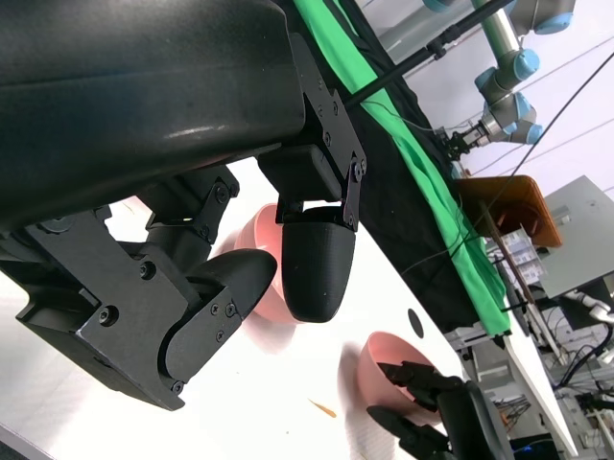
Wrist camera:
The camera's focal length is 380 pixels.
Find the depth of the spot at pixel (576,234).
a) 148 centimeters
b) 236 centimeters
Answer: a
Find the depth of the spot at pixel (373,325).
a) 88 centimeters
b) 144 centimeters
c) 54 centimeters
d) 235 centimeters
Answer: c
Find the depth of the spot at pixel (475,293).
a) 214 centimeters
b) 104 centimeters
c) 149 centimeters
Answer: b
